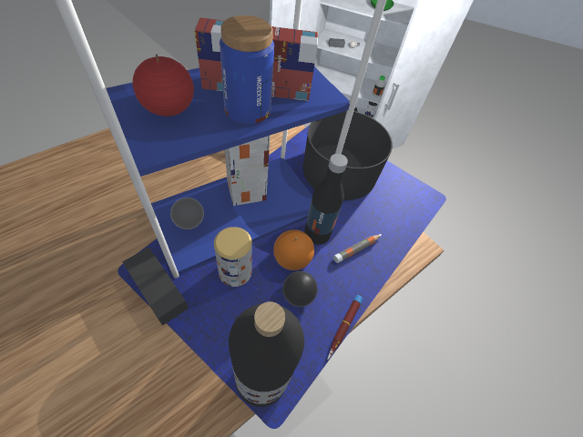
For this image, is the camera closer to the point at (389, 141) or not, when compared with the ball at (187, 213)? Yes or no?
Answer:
no
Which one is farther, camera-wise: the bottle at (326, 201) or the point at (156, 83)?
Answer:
the bottle at (326, 201)
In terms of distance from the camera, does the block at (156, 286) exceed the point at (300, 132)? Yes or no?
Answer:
no
